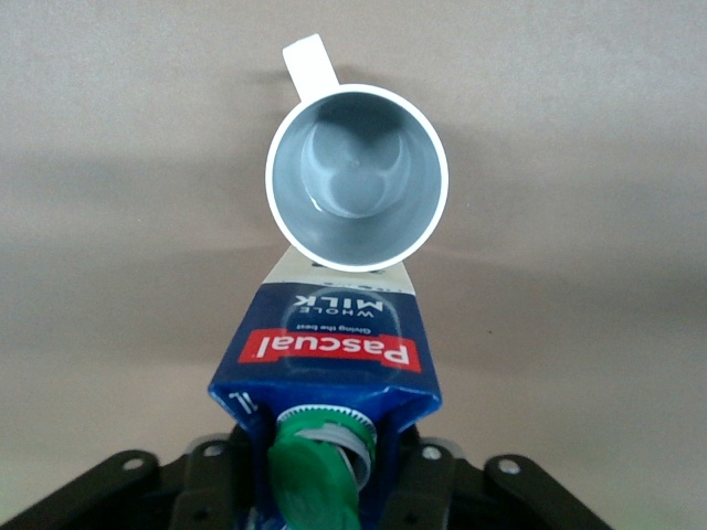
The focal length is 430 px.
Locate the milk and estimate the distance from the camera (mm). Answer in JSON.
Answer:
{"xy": [333, 358], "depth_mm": 134}

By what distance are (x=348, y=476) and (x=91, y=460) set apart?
353 mm

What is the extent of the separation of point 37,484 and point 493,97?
48.0 cm

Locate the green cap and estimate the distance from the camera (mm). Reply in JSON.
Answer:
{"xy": [318, 476], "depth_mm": 112}

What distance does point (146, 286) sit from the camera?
12.14 inches

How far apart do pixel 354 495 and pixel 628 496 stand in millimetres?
382

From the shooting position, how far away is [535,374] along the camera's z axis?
0.333m

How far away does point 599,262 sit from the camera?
11.87 inches

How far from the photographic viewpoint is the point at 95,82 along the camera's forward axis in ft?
0.859

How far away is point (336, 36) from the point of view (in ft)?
0.831

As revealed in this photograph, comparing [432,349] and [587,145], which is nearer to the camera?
[587,145]

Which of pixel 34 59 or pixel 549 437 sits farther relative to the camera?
pixel 549 437

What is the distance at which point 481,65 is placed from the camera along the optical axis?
0.259 m

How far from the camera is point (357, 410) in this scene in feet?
0.407

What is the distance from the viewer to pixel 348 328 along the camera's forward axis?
5.95 inches

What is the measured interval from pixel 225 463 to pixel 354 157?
0.207 m

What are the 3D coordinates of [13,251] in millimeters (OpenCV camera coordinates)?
(-242, -13, 299)

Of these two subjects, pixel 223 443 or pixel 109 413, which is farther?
pixel 109 413

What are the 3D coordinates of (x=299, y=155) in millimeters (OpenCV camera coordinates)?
(-35, -70, 261)
